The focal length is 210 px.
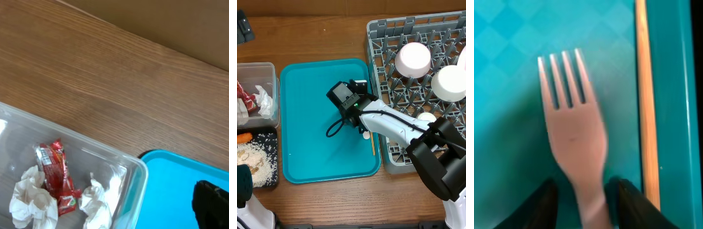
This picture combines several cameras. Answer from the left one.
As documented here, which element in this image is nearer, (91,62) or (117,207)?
(117,207)

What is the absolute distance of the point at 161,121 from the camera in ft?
1.407

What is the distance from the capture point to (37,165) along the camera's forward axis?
0.372 meters

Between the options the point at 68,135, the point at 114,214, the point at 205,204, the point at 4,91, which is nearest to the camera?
the point at 205,204

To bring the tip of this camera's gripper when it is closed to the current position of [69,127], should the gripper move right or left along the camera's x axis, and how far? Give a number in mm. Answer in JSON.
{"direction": "left", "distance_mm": 81}

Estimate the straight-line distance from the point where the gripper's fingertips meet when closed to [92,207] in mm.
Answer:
255

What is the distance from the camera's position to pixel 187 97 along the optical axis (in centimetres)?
44.8

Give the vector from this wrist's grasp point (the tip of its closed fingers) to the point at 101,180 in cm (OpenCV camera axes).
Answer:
(-1.5, 9.0, 28.9)

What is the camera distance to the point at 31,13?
46.6 cm

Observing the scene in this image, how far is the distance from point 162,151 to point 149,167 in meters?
0.039

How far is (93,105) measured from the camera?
1.389 feet

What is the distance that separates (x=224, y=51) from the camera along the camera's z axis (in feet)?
1.399

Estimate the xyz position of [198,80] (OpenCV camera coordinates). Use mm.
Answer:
(180, -74, 461)

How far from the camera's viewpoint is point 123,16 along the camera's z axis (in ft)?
1.467

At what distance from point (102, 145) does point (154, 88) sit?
0.673ft

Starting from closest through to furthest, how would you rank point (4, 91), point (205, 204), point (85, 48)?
point (205, 204)
point (4, 91)
point (85, 48)

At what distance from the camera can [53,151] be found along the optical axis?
1.115 ft

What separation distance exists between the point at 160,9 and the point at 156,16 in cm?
1.9

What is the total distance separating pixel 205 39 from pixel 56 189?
0.393 metres

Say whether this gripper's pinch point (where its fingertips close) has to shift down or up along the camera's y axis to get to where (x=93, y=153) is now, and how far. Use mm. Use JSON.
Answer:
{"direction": "down", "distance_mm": 40}

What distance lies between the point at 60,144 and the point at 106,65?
0.695 feet

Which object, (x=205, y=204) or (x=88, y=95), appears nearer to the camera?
(x=205, y=204)

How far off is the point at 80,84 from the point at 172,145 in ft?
0.729

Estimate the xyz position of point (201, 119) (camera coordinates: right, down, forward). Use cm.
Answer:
(17.6, 1.1, 43.8)

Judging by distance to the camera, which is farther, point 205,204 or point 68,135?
point 68,135

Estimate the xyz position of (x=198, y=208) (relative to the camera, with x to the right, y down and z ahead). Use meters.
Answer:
(0.037, 0.042, 0.095)

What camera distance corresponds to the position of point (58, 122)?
40.7 cm
